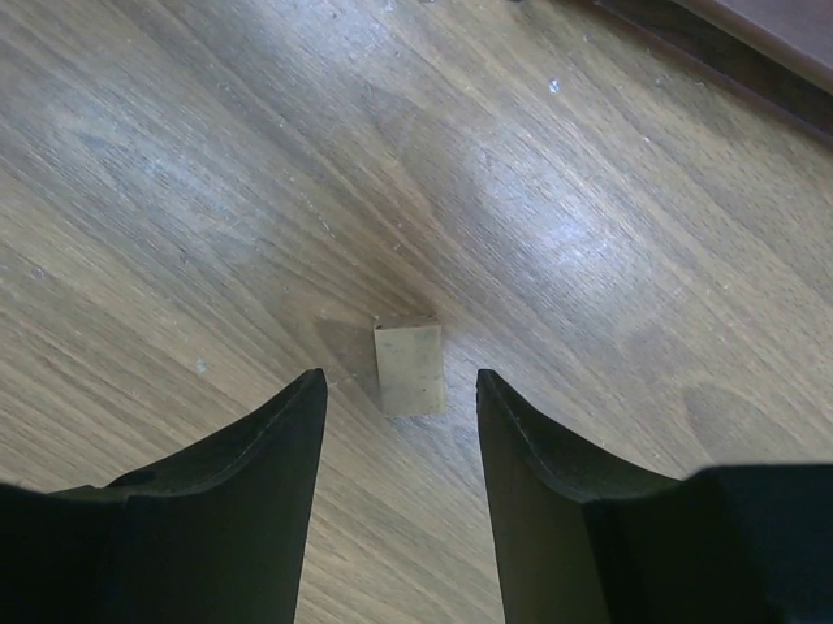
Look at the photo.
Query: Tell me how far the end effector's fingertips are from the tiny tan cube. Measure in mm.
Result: 21 mm
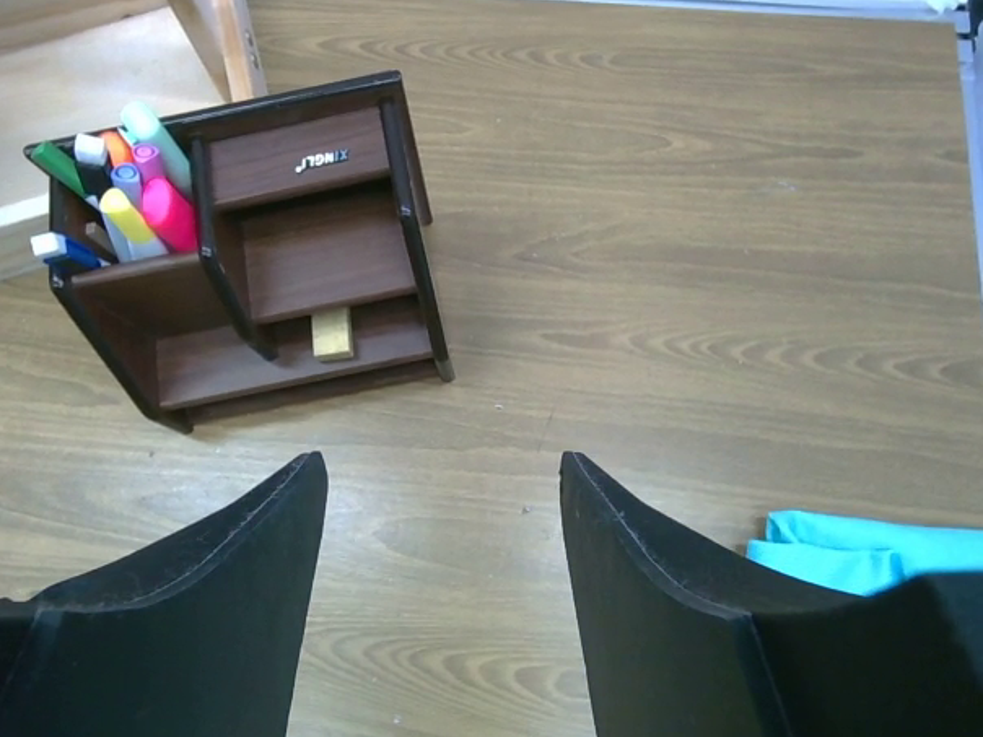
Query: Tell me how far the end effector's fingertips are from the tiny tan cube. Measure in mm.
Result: 246 mm
